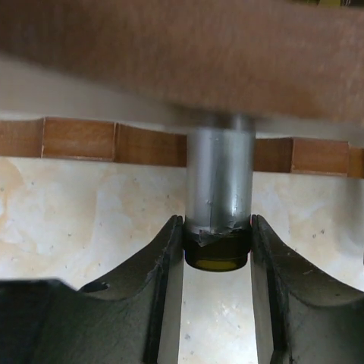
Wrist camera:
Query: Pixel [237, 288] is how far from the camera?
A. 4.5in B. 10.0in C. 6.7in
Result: C
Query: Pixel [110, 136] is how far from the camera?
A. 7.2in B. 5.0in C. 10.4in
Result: B
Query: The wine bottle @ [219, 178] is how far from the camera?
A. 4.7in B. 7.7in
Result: A
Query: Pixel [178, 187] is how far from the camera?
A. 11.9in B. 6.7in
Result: B
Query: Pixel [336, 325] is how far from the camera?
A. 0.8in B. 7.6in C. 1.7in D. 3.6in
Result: C
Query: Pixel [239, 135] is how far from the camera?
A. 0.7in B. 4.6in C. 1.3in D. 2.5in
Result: B
